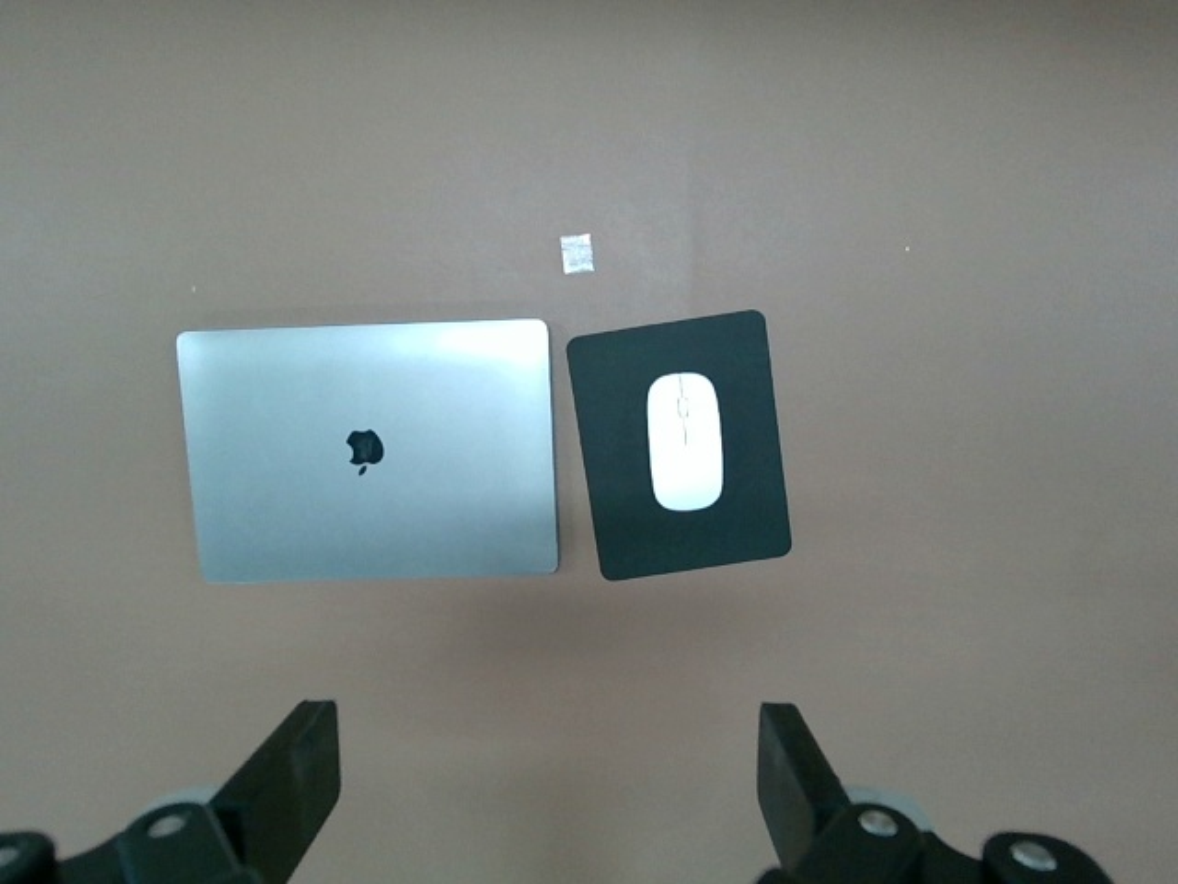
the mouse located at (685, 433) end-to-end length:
11.5 centimeters.
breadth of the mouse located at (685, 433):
5.8 centimeters.
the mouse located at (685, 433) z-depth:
59.2 centimeters.
